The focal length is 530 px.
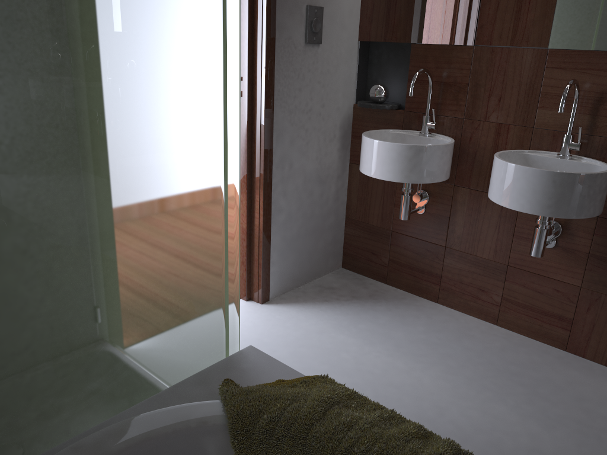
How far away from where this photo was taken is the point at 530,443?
1.79 metres

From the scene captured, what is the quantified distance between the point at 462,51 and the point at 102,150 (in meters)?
1.85

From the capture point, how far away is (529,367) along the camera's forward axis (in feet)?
7.27

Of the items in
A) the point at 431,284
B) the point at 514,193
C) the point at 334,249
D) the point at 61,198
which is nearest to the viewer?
the point at 61,198

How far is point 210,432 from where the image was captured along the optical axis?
3.63 ft

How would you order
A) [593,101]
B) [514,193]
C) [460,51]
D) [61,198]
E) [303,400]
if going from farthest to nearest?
[460,51]
[593,101]
[514,193]
[303,400]
[61,198]

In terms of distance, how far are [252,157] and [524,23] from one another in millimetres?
1283

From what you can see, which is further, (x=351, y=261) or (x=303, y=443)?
(x=351, y=261)

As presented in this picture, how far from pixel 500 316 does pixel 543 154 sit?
806 millimetres

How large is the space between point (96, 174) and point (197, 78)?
0.30m

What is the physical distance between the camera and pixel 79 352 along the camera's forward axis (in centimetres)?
108

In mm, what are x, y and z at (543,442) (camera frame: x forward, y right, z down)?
(1794, 818, 735)

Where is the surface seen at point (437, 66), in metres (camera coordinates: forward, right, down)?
(2.45, 0.63, -0.75)

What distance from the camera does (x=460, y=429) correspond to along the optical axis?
184cm

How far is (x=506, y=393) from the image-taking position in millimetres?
2045

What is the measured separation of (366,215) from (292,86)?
0.86 metres

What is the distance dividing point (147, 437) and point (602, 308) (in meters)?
1.94

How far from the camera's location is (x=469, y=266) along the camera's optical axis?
257cm

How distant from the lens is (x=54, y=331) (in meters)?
1.02

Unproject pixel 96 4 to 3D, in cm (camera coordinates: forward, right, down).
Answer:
(93, -37, -39)

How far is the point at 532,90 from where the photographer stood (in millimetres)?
2194

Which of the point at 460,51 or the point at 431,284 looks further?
the point at 431,284
